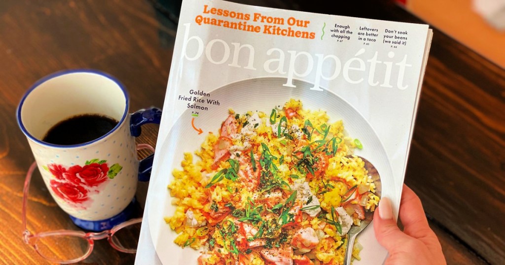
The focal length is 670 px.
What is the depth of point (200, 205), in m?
0.510
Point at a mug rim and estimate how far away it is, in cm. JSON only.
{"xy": [62, 74], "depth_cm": 54.6}
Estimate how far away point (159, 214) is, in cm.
50.6
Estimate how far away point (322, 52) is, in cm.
50.7
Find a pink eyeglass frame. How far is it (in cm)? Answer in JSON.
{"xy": [72, 232], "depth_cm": 56.7}
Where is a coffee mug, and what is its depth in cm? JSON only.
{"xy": [92, 160], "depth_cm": 50.5}
